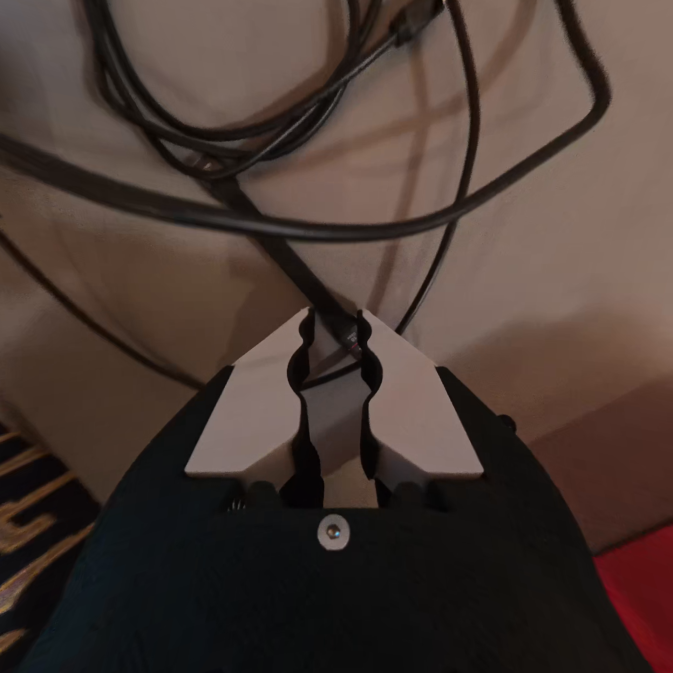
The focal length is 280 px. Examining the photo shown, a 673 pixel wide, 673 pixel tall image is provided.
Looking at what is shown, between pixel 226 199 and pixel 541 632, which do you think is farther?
pixel 226 199

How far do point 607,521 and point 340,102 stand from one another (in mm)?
270

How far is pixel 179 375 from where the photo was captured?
0.175 m

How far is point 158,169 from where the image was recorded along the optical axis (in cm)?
15.7

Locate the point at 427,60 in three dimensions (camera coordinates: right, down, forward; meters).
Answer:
(0.044, -0.134, 0.137)

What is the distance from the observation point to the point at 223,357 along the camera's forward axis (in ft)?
0.558

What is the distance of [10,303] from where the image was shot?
17.9 cm

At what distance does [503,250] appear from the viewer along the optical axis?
0.479ft

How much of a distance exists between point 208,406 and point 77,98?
199mm

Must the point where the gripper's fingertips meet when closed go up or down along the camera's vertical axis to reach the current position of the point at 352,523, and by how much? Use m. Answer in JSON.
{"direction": "down", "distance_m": 0.048}

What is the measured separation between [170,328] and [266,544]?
0.156 m

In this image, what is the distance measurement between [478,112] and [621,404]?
167mm

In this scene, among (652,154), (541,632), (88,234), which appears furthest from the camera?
(88,234)

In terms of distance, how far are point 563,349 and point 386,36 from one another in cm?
17.5

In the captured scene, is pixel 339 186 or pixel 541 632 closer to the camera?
pixel 541 632

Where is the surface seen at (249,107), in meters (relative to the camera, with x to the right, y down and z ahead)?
(-0.046, -0.120, 0.148)

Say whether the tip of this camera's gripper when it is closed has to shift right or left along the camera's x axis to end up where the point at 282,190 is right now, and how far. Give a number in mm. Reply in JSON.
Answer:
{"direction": "left", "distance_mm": 29}

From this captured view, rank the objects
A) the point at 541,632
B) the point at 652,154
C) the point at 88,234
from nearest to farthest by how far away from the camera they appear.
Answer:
the point at 541,632 < the point at 652,154 < the point at 88,234

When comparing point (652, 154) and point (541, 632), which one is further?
point (652, 154)

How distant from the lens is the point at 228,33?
144 millimetres

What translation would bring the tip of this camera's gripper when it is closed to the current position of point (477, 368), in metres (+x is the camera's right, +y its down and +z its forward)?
(0.078, 0.031, 0.002)

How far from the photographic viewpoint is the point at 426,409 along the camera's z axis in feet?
0.260

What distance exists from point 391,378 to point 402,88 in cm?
14.6

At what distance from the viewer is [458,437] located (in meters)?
0.071

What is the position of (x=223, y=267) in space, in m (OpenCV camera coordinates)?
(-0.065, -0.039, 0.162)

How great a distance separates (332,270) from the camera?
6.15 inches

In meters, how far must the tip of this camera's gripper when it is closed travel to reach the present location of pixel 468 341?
0.074
